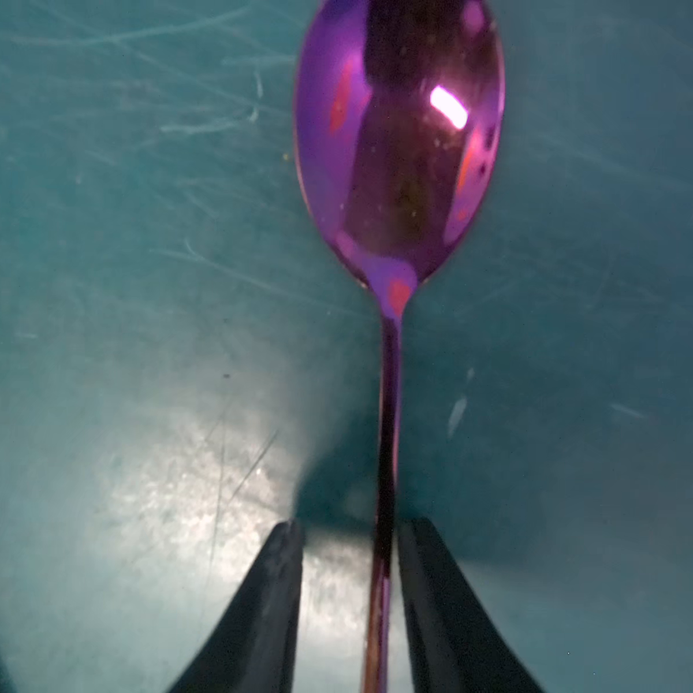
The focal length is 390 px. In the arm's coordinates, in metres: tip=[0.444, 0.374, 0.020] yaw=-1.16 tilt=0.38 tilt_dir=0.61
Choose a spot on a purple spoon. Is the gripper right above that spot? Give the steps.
Purple spoon: pixel (399, 151)
Going straight down, the gripper lands at: (363, 541)
Error right in the image ~ 0.007 m
Error up in the image ~ 0.085 m
Image right, in the arm's axes = (cos(yaw), sin(yaw)) = (cos(-1.16), sin(-1.16)) = (0.399, -0.917)
Image up, in the arm's axes = (-sin(yaw), cos(yaw)) = (0.917, 0.399)
Move = error right * image right + error up * image up = 0.007 * (0.399, -0.917) + 0.085 * (0.917, 0.399) = (0.081, 0.027) m
Target = tip + move = (0.444, 0.374) + (0.081, 0.027) = (0.525, 0.401) m
Distance to move = sqrt(0.081**2 + 0.027**2) = 0.085 m
Lined up (within 0.02 m)? 0.085 >= 0.02, so no
